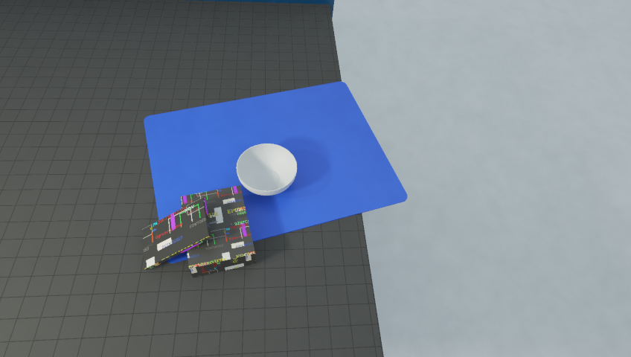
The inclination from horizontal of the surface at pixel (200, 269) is 89°.
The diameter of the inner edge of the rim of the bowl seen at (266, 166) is 9.8 centimeters.
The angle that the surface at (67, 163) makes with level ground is 0°.
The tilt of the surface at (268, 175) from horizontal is 0°.
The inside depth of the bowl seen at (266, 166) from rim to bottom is 3.7 centimeters.
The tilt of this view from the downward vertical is 36°.
